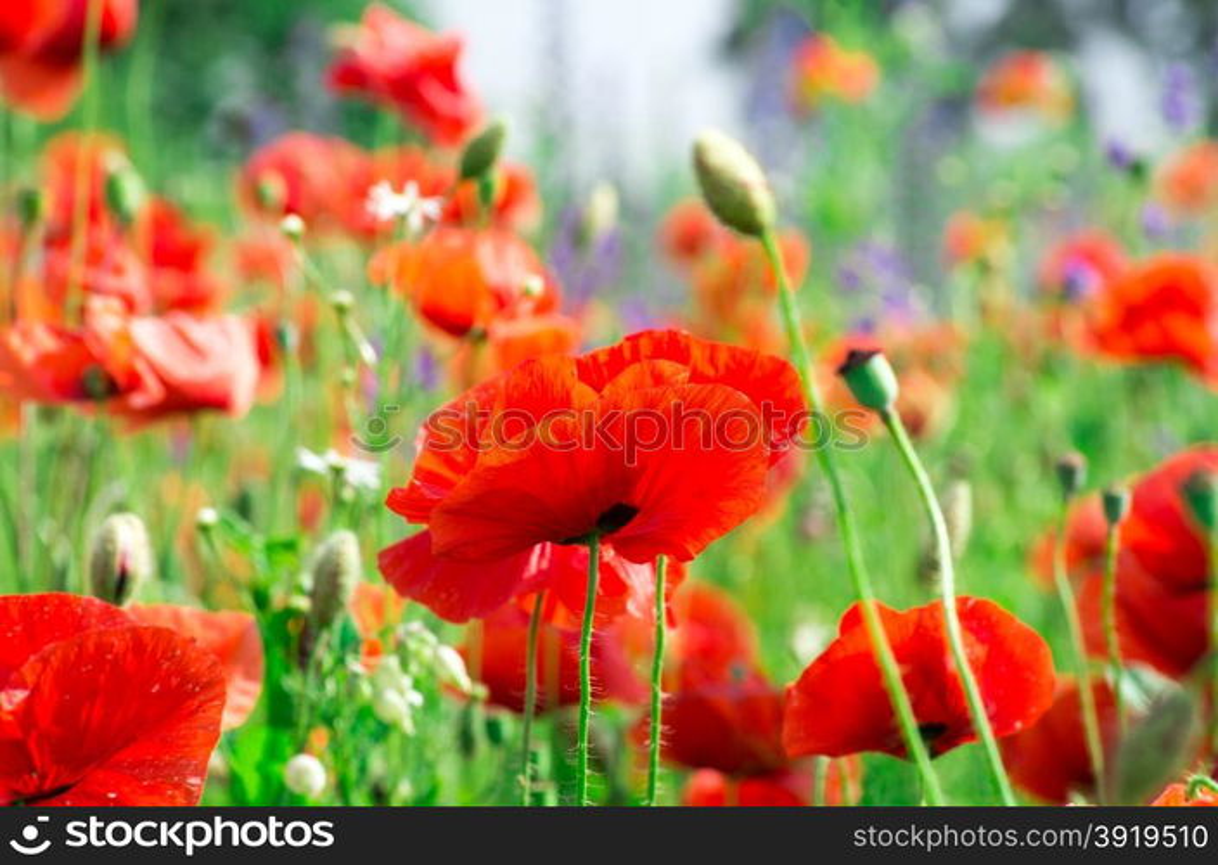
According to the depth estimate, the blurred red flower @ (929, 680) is 20.0 inches from the camera.
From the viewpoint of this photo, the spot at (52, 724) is 17.3 inches away.
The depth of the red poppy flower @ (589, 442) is 17.8 inches.
